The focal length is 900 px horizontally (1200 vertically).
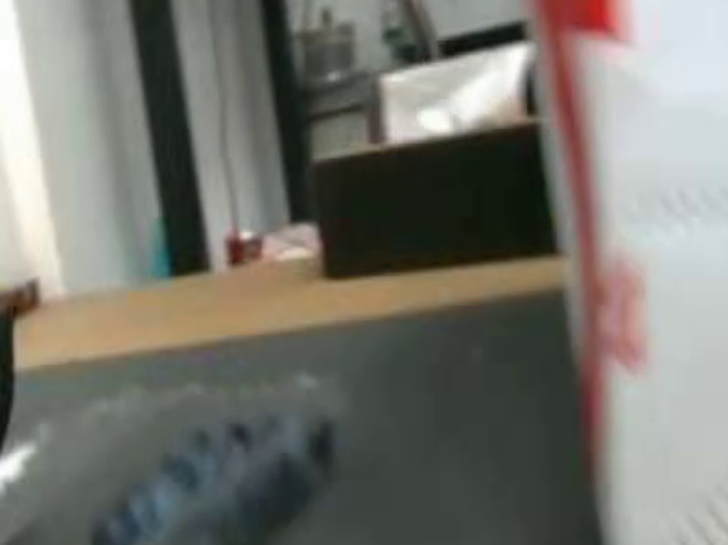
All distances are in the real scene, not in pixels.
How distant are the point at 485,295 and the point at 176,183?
1.719ft

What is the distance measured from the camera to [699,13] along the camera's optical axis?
0.222m

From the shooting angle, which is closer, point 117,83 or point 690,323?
point 690,323

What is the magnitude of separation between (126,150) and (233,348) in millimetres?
527

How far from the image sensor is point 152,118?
1017 millimetres

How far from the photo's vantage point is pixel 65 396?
584 mm

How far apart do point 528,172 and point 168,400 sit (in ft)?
0.985

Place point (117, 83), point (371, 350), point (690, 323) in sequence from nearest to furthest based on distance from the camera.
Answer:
point (690, 323) < point (371, 350) < point (117, 83)

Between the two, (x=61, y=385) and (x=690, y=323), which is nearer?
(x=690, y=323)

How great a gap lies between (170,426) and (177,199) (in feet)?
1.851

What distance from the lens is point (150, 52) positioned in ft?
3.294

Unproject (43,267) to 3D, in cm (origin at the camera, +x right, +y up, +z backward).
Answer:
(-33.7, 0.3, -91.4)

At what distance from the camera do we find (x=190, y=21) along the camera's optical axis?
1150mm

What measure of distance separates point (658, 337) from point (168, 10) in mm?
859

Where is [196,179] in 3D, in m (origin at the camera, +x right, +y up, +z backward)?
(-0.201, 0.081, -1.050)

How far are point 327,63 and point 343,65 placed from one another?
0.196 ft

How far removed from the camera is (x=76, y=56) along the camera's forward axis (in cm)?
98.2

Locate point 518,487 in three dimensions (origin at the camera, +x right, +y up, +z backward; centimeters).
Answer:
(6.1, -6.5, -36.1)

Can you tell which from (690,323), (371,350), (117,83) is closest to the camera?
(690,323)

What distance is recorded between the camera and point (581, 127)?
237mm

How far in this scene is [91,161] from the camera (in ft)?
3.269

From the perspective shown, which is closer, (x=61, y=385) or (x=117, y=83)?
(x=61, y=385)

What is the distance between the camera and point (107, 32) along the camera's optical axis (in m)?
1.055
